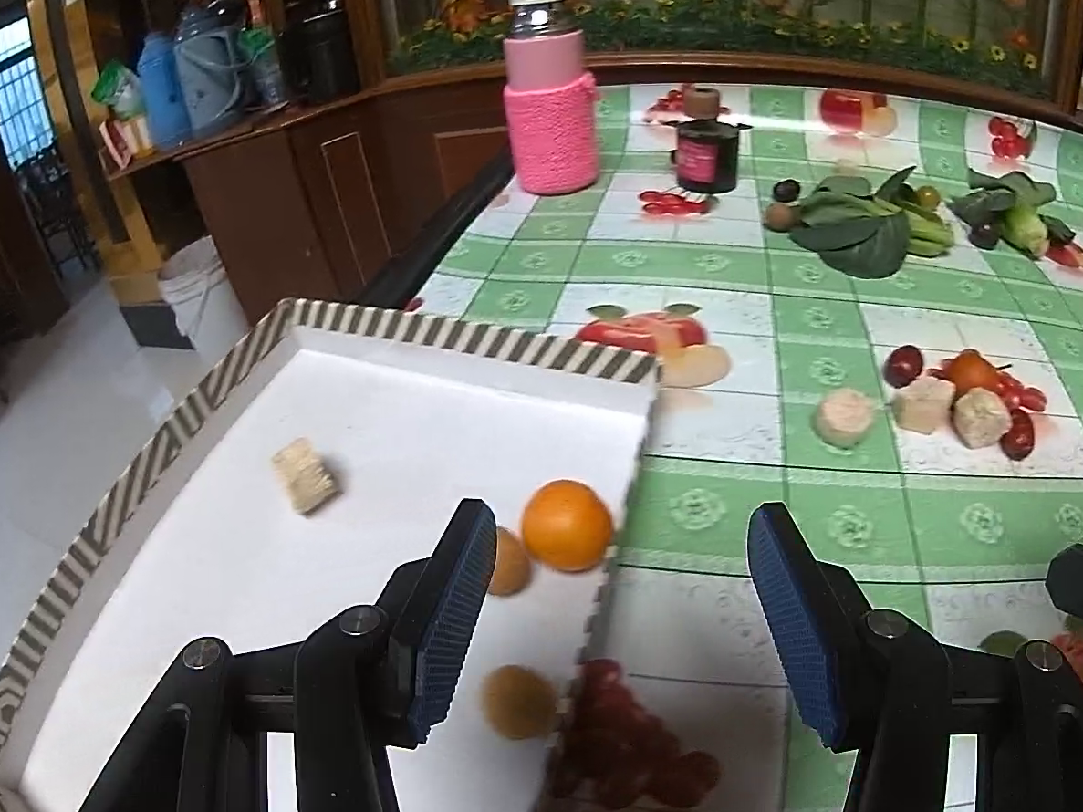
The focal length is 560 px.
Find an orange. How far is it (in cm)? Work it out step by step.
Location: (563, 524)
Edge pixels: (526, 505), (608, 546)
Size in pixels = √((608 − 526)² + (546 − 505)²) = 92 px
True size ≈ 3.3 cm
Distance from the camera = focal length × true size / size in pixels = 560 × 3.3 / 92 = 20.1 cm
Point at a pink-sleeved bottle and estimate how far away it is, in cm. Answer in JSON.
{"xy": [547, 83], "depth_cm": 42.2}
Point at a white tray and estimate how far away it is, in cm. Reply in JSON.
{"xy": [426, 412], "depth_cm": 27.6}
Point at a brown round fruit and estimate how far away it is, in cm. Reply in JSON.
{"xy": [513, 565], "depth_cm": 19.3}
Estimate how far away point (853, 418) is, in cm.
25.0
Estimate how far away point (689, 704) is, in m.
0.17
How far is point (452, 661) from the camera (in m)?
0.08
